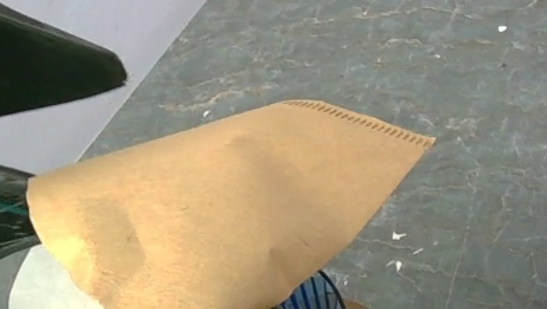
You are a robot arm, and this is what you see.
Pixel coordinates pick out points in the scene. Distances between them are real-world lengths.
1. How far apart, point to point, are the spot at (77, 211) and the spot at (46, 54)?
I'd say 11.1 cm.
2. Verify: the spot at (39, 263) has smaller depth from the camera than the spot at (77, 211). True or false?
False.
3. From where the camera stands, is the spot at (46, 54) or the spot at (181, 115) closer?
The spot at (46, 54) is nearer the lens.
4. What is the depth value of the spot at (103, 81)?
It's 22.0 cm away.
